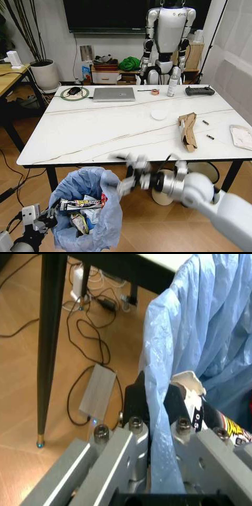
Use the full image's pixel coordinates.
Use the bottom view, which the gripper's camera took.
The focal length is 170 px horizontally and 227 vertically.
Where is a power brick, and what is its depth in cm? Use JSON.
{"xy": [98, 393], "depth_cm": 92.3}
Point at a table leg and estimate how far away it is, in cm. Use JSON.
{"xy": [47, 343], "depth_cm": 42.4}
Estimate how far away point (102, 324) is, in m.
1.190
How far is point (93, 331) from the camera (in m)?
1.137
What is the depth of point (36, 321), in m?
1.013
